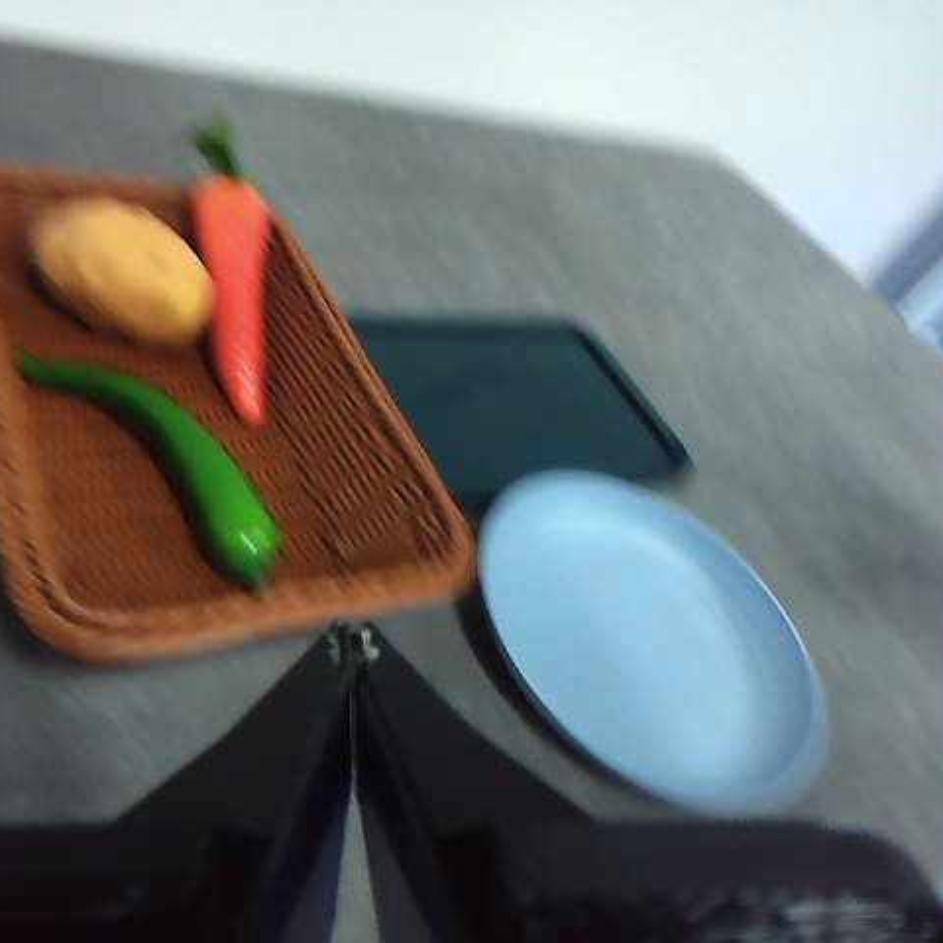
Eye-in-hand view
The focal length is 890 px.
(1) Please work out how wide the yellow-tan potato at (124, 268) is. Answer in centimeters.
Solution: approximately 9.5 centimeters
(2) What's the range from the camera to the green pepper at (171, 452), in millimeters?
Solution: approximately 408 millimeters
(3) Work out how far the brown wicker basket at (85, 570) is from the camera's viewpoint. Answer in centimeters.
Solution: approximately 37.3 centimeters
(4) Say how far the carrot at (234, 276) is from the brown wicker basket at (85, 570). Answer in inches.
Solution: approximately 7.2 inches
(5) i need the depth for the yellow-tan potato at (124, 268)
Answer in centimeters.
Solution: approximately 43.7 centimeters
